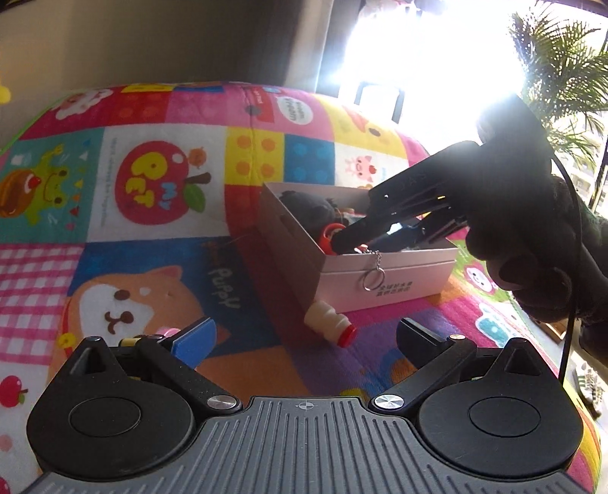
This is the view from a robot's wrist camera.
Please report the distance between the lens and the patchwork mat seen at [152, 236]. 33.3 centimeters.
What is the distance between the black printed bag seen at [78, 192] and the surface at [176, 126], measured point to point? No black printed bag visible.
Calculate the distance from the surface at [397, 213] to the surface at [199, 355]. 14.8 centimeters.
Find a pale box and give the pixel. [388, 281]
